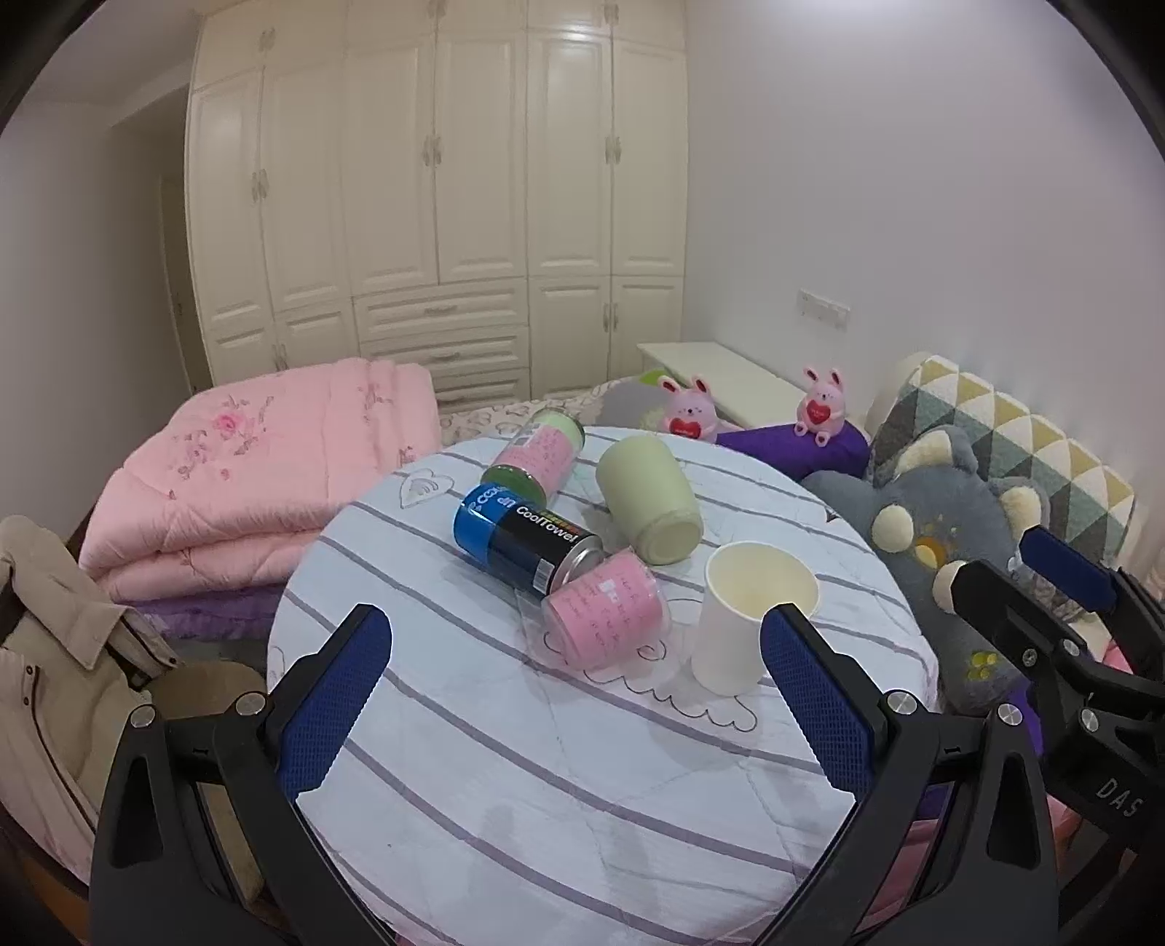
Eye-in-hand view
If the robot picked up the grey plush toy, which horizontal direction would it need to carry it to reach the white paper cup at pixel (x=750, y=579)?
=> left
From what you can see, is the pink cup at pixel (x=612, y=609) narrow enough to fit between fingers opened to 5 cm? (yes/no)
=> no
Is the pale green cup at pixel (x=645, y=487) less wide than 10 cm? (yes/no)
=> yes
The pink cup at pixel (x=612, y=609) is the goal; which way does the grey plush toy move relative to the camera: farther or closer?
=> closer
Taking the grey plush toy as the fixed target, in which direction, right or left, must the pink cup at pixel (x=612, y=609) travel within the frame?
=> right
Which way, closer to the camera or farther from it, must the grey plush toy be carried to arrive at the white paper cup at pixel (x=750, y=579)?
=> closer
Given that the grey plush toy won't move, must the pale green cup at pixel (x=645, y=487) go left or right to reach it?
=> right
